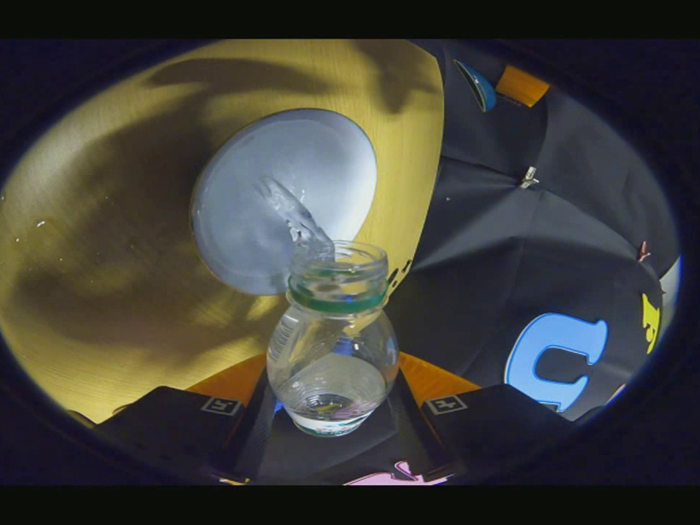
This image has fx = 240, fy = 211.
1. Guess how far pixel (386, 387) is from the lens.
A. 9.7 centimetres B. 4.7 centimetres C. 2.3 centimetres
A. 9.7 centimetres
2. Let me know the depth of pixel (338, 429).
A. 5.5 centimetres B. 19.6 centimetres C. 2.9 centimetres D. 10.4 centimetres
D. 10.4 centimetres
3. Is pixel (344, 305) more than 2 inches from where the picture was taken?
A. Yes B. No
A. Yes
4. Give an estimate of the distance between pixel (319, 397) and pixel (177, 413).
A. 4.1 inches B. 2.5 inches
B. 2.5 inches
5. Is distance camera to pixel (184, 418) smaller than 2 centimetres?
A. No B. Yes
A. No
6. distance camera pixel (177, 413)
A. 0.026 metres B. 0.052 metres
B. 0.052 metres
